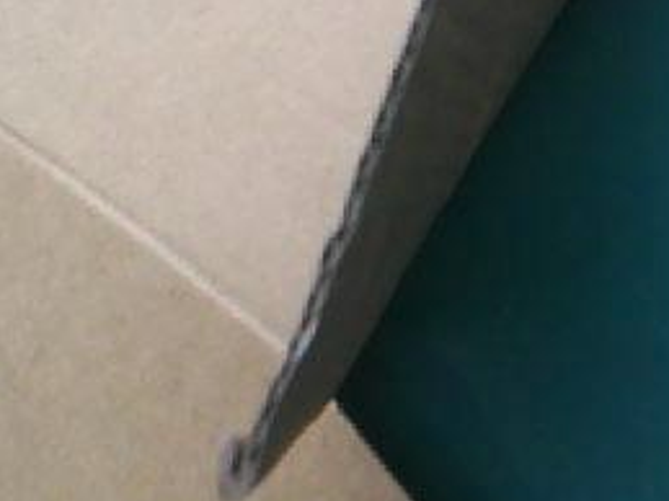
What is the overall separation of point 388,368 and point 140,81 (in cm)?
7.1

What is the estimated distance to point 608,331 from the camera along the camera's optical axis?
19.7 centimetres

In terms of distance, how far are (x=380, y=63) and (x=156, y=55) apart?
46mm

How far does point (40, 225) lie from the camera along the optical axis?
9.78 inches

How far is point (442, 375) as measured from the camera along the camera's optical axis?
0.690 feet

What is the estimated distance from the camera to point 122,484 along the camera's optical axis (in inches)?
9.47

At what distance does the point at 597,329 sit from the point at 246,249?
6.3cm

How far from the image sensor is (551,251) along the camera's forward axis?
0.201 metres

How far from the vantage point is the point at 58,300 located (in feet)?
0.809

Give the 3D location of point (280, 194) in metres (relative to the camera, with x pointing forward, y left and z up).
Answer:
(0.223, 0.009, 0.010)

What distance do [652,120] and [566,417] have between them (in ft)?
0.155

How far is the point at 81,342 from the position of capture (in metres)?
0.244

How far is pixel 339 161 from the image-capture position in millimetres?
217

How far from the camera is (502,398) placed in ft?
0.675

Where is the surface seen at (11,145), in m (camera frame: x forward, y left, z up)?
(0.251, 0.064, 0.021)

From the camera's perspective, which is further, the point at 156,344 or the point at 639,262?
the point at 156,344

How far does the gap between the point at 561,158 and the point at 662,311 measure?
0.089 feet

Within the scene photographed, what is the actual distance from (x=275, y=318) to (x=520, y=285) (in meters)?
0.045

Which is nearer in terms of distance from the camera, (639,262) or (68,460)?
(639,262)

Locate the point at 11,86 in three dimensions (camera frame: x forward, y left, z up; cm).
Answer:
(25.1, 6.5, 3.3)
